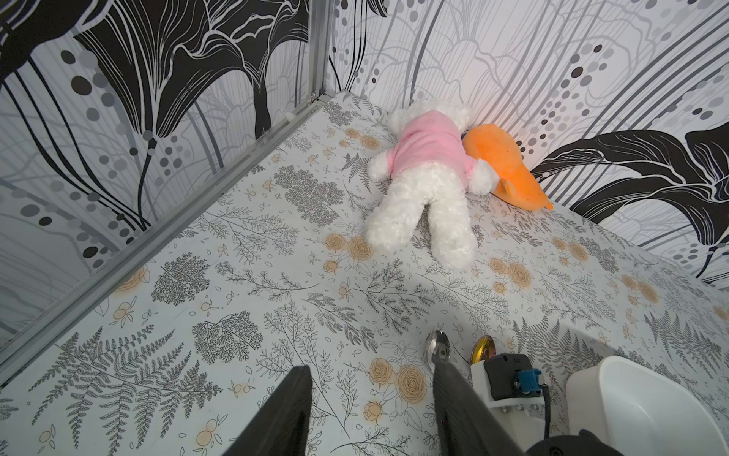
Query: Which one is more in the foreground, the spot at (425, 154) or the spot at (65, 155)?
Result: the spot at (65, 155)
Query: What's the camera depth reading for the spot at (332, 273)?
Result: 0.359m
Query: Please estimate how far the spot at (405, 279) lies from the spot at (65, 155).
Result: 0.402m
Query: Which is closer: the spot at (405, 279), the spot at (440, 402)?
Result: the spot at (440, 402)
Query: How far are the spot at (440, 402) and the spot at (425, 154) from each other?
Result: 0.345m
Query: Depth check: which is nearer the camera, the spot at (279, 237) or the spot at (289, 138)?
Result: the spot at (279, 237)
